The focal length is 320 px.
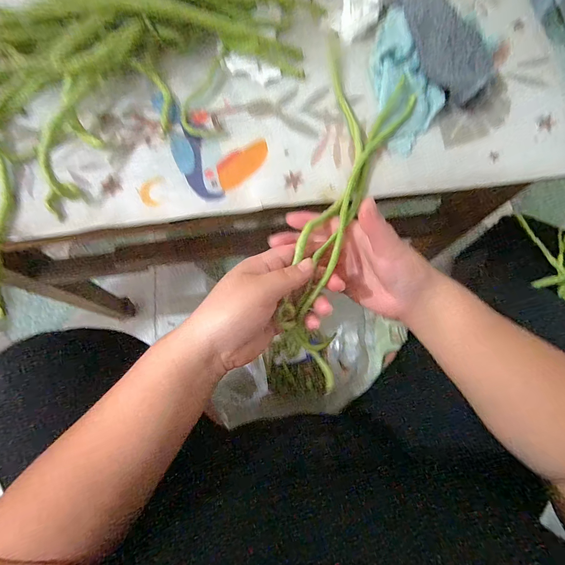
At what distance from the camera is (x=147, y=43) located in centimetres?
33.4

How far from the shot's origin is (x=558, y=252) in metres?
0.596

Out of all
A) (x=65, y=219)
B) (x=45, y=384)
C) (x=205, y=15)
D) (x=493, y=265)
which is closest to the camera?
(x=65, y=219)

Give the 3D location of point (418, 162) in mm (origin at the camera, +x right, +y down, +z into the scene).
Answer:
(137, -121, 325)

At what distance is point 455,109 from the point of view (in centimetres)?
33.2

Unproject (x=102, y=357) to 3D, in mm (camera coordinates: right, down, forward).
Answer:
(-235, 98, 421)

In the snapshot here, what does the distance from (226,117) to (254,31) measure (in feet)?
0.347

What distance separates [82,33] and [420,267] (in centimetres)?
39.3

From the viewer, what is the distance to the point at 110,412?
23.3cm

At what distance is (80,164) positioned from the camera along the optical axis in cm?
31.7

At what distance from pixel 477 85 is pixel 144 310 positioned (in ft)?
2.549

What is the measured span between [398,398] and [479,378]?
136mm

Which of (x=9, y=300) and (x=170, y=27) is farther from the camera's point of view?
(x=9, y=300)

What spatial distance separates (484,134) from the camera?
33.2 cm

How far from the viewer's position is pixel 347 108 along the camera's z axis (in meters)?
0.334

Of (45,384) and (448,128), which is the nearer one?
(448,128)

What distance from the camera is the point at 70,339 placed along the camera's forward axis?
0.402m

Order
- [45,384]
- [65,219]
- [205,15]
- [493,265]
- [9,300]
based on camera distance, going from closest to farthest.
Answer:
[65,219] < [205,15] < [45,384] < [493,265] < [9,300]

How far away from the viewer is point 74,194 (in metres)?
0.310

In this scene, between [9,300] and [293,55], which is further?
[9,300]

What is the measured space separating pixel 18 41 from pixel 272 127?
10.63 inches

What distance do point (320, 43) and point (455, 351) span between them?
1.137 ft

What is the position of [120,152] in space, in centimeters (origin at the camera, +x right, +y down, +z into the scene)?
(-16.4, -13.1, 32.4)
